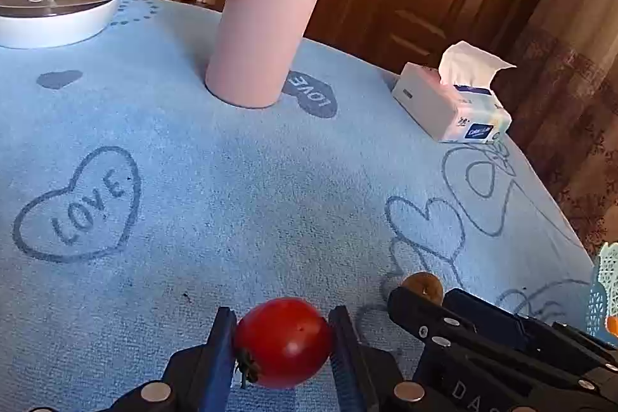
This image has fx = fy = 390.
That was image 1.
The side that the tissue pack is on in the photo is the right.
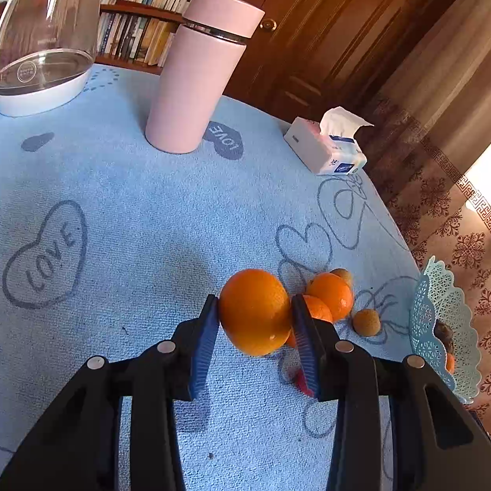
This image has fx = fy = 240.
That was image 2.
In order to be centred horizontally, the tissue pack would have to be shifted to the left.
